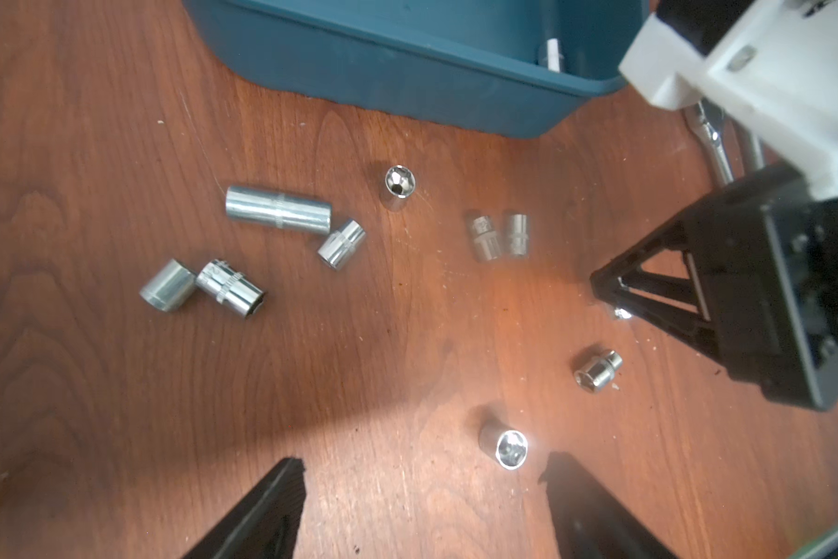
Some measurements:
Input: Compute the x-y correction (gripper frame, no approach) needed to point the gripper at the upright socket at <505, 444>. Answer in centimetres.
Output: 4.2cm to the right; 6.5cm down
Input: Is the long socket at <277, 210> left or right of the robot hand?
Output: left
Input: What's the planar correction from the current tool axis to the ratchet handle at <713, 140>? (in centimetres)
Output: 24.1cm to the right; 7.0cm up
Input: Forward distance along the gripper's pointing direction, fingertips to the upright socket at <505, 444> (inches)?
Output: 2.2in
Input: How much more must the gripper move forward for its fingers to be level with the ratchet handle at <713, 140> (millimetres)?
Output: 225mm
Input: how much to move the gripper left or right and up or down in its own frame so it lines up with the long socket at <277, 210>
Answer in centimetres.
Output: 7.5cm to the left; 4.9cm up
